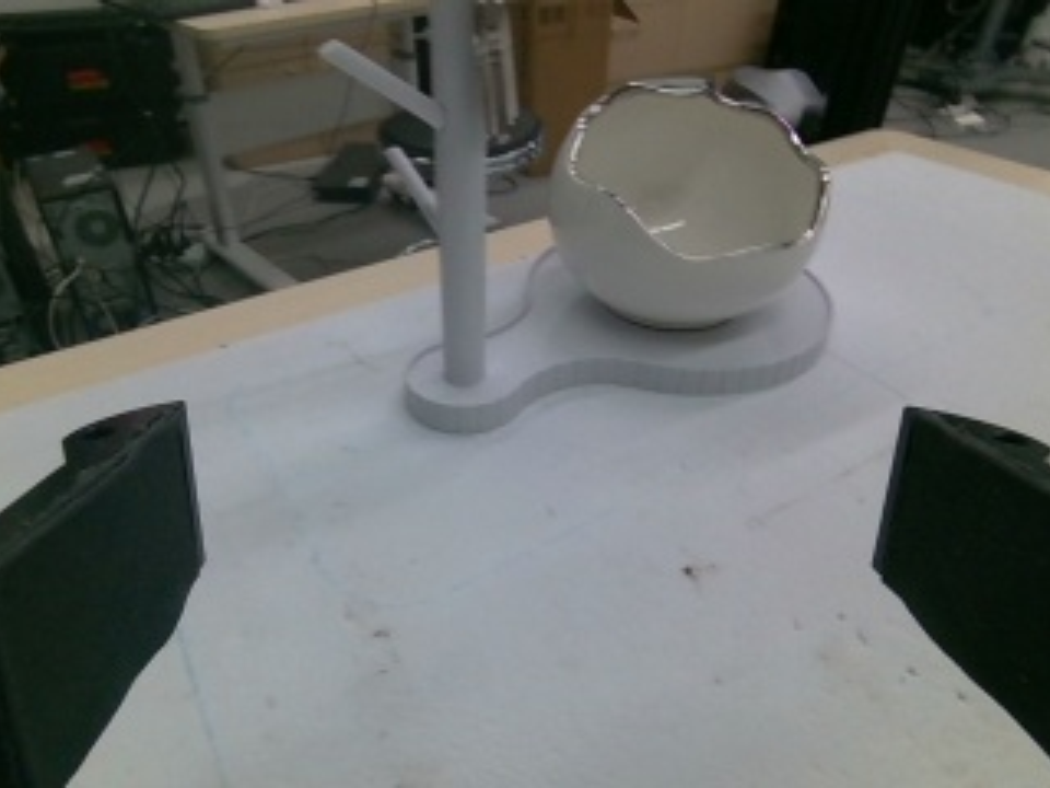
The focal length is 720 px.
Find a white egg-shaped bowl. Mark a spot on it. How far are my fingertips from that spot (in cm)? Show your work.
Where the fingertips would meet: pixel (526, 441), depth ≈ 11.4 cm
White egg-shaped bowl: pixel (690, 182), depth ≈ 40.1 cm
Forward = object depth − fingertip depth = 40.1 − 11.4 = 28.7 cm
Right of the fingertips ≈ 11.7 cm
Down from the fingertips ≈ -12.7 cm
Distance = √(forward² + right² + down²) = √(28.7² + 11.7² + (-12.7)²) = 33.5 cm
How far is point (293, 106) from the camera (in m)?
1.77
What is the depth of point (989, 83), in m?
2.96
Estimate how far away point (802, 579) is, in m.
0.26
